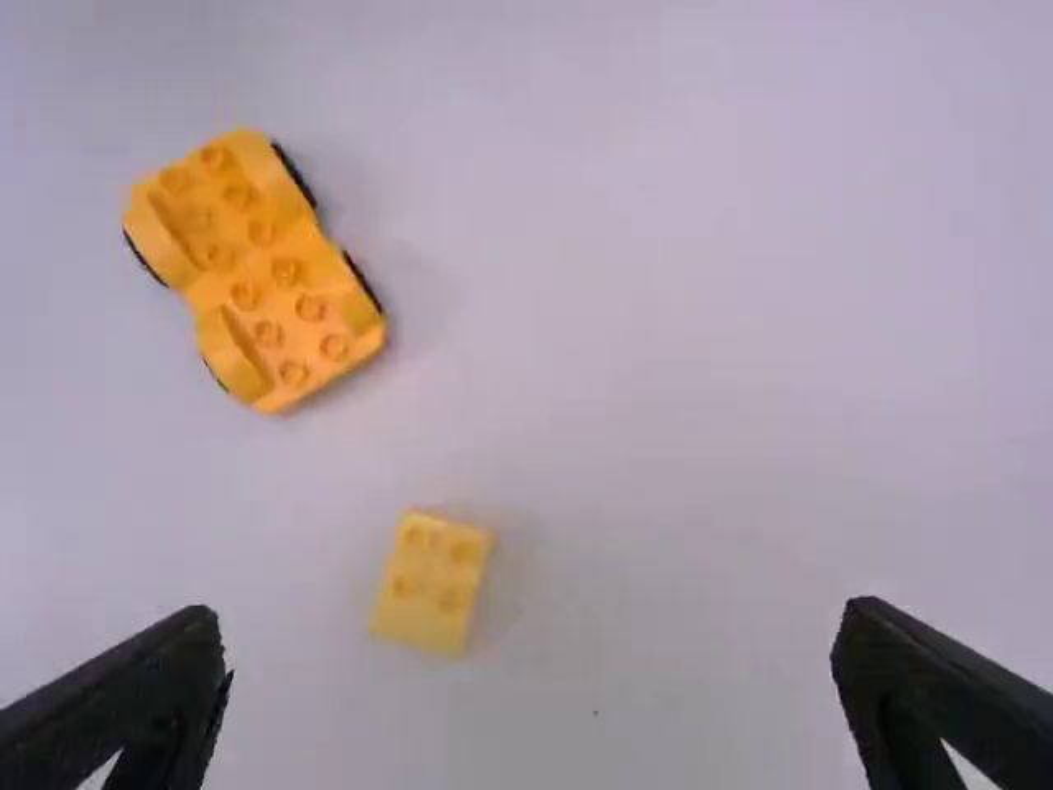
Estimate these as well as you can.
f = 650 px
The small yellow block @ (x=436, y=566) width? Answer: Probably around 0.030m.
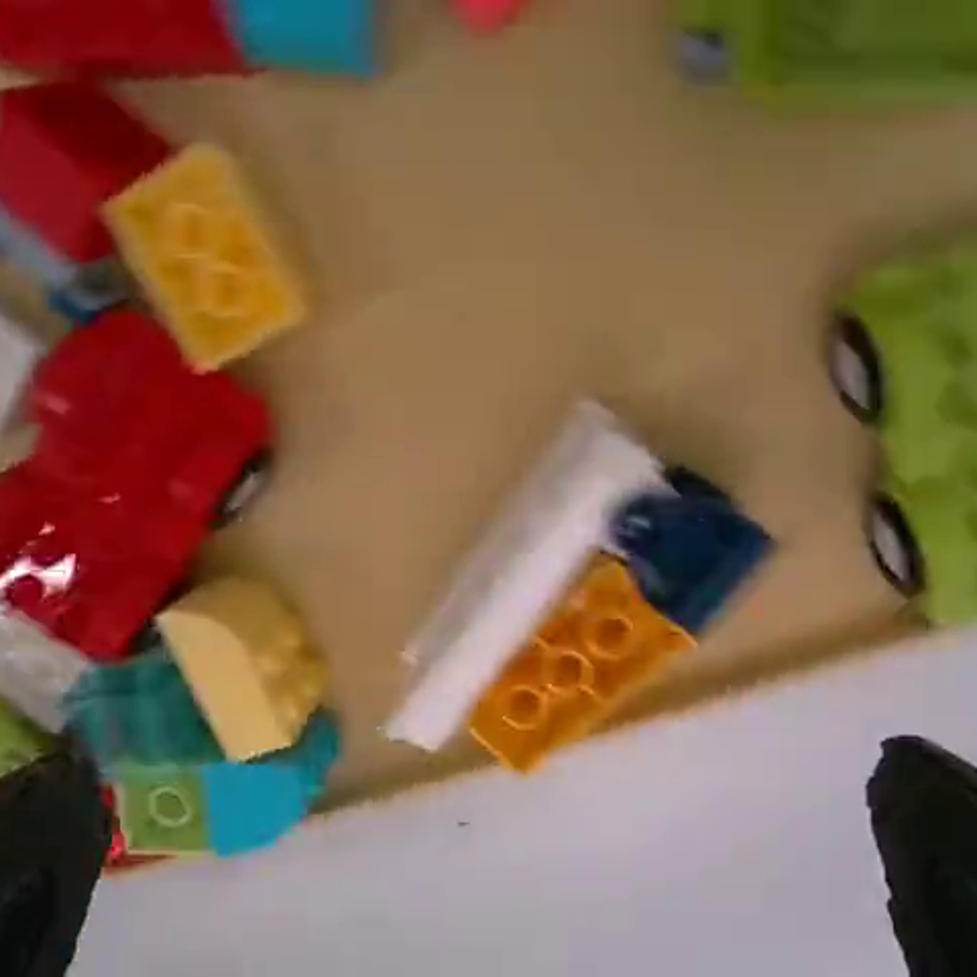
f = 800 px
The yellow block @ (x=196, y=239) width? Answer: Probably around 0.037m.
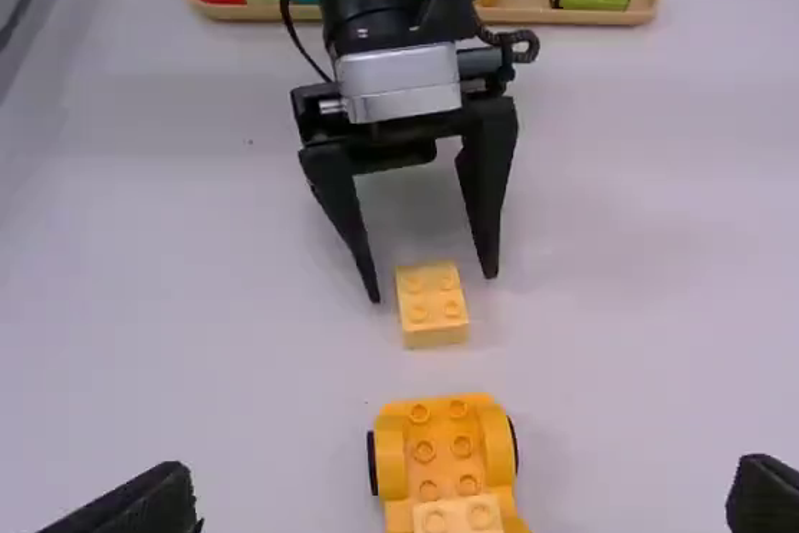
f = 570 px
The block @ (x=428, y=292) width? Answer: Probably around 0.031m.
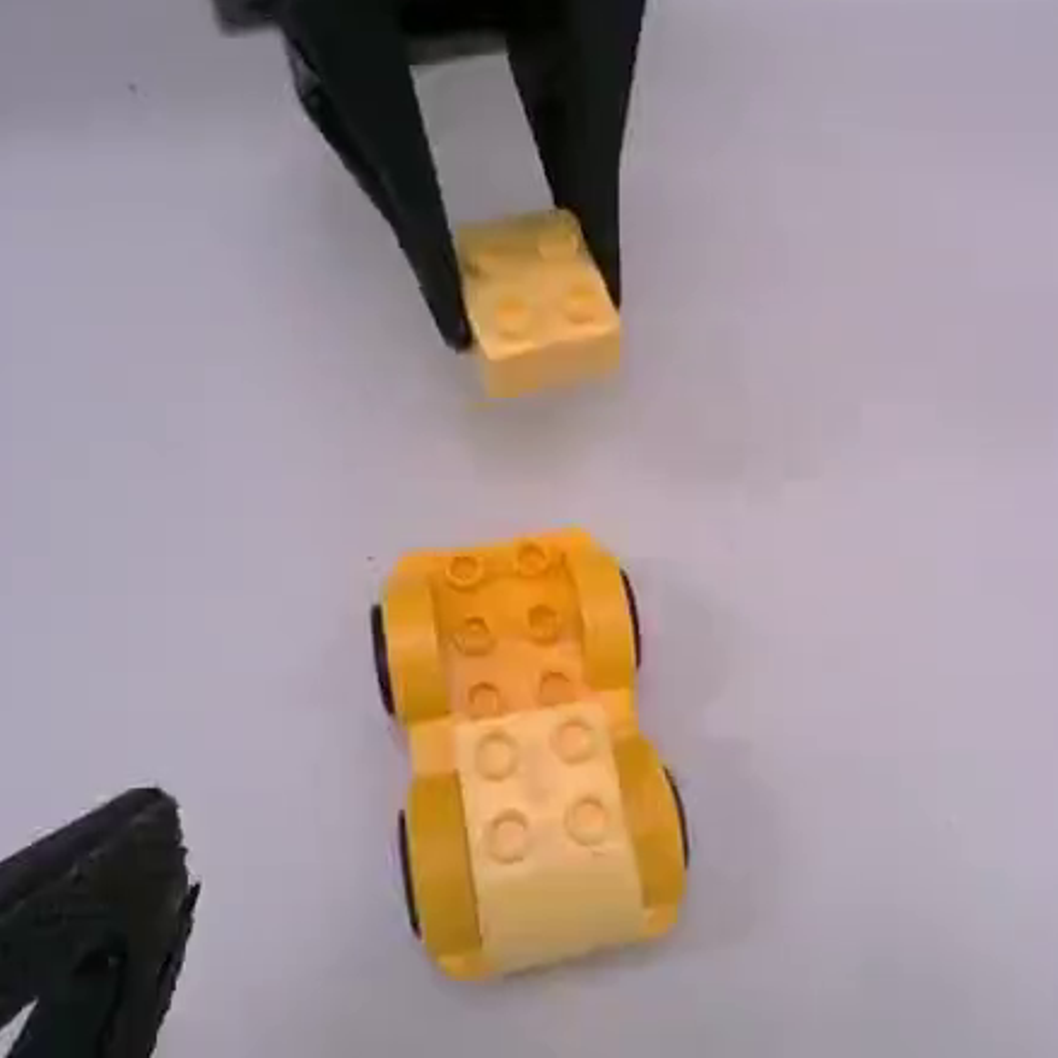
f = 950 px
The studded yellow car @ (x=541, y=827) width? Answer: Probably around 0.049m.
